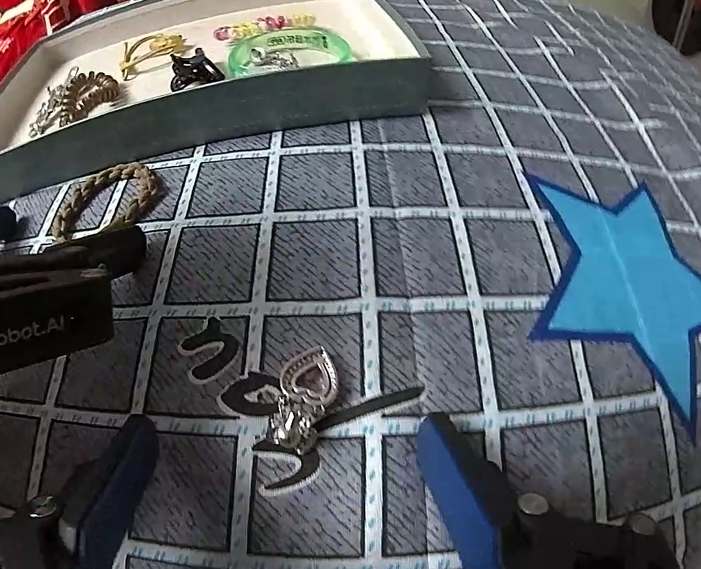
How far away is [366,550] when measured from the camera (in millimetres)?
103

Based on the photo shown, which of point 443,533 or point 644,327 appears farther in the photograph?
point 644,327

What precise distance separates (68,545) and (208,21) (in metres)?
0.377

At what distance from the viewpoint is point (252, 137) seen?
200 millimetres

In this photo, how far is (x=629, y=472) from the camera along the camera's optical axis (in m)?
0.114

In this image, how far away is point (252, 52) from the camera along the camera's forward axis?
23.4 cm

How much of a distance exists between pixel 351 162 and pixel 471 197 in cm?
5.6

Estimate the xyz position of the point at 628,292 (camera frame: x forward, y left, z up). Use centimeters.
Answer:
(15.4, -12.1, -0.1)

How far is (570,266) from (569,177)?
59 millimetres

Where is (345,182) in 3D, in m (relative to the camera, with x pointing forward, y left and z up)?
(0.181, 0.001, 0.045)

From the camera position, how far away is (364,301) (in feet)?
0.486

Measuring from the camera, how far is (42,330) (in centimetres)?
8.7

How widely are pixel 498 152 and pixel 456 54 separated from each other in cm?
11.0

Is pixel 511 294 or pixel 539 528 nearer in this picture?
pixel 539 528

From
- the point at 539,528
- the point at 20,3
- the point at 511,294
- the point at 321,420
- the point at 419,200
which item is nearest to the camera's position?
the point at 539,528

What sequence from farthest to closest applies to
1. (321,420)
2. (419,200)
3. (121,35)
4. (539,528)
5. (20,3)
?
(20,3), (121,35), (419,200), (321,420), (539,528)

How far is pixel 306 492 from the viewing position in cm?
11.3

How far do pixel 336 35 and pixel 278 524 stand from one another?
0.858 feet

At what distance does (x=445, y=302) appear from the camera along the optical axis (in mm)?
148

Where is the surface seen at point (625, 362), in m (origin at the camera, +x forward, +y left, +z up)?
(0.136, -0.108, -0.027)

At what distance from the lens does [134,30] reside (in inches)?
11.52

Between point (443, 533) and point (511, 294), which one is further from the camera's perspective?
point (511, 294)

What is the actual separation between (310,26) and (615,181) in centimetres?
21.8
